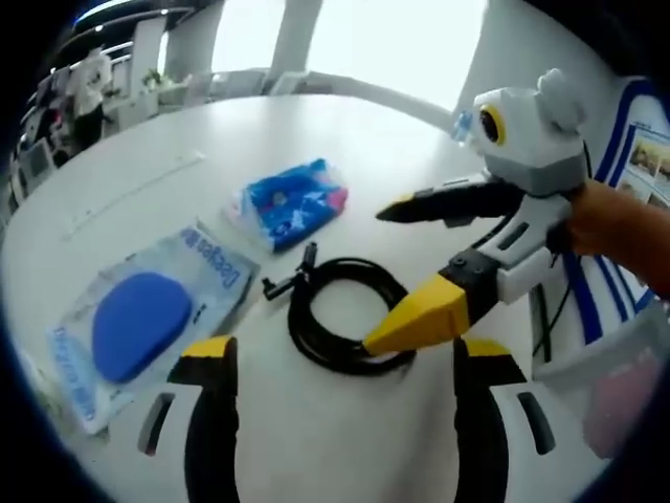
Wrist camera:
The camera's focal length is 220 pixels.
Where in the image do you see a blue patterned packet, and how far from the camera (in cm)?
(x=291, y=201), 23.4 centimeters

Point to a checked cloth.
Not in this picture.

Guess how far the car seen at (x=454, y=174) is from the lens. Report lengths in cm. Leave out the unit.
No car in this image.

Give me the range from the camera to the spot at (x=386, y=88). Report lengths in cm. Leave out the unit.
180.1

